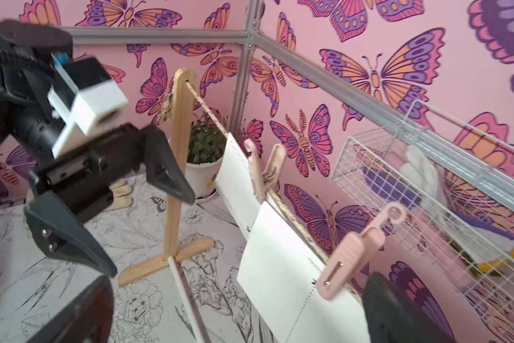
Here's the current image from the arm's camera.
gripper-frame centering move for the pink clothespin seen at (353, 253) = 7 centimetres right / 5 centimetres down
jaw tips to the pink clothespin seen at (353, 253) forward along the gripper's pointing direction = 6 centimetres
